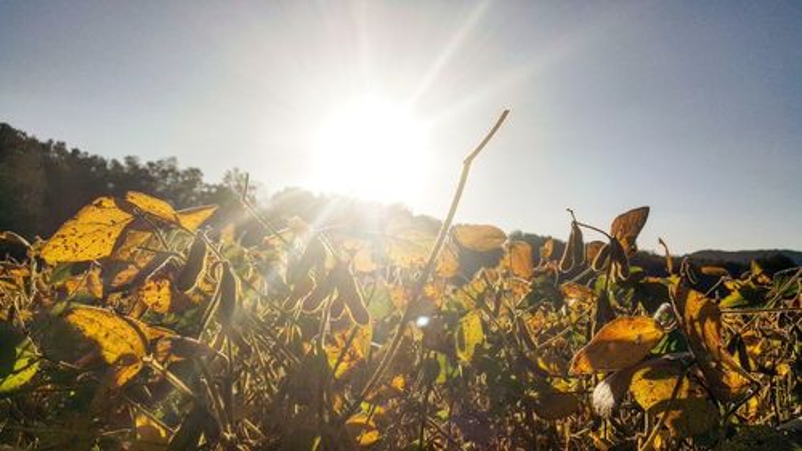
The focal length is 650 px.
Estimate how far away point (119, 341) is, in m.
0.489
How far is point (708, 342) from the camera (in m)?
0.409
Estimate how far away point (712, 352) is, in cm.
40.7
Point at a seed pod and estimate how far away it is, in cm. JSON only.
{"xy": [228, 296], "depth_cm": 45.3}
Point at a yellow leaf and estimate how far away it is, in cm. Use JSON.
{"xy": [709, 344], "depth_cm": 40.9}
